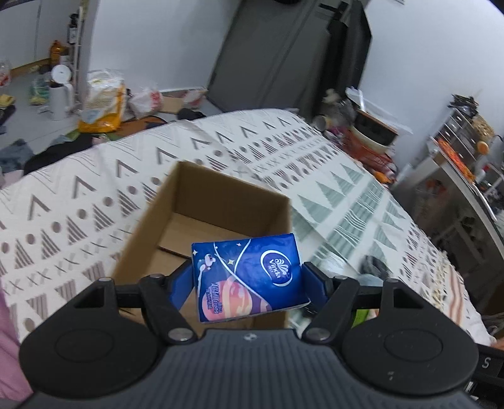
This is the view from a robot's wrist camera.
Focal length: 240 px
Range to the open cardboard box, in cm?
It's 32.2 cm away.
Please report the distance between the lens and the glossy blue Vinda tissue pack. [cm]
I'd say 13.3 cm.
width of the glossy blue Vinda tissue pack, in cm?
Close to 6.5 cm.
